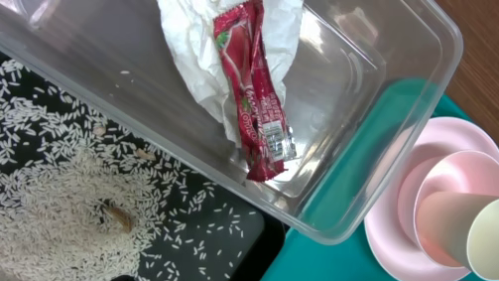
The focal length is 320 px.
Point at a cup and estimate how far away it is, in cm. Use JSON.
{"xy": [479, 226], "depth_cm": 27.2}
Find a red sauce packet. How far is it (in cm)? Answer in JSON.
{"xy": [266, 140], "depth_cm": 27.0}
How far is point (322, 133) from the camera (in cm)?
31.9
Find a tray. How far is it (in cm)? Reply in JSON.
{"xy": [320, 278], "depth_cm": 34.0}
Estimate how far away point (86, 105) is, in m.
0.261
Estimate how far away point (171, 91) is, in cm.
27.8
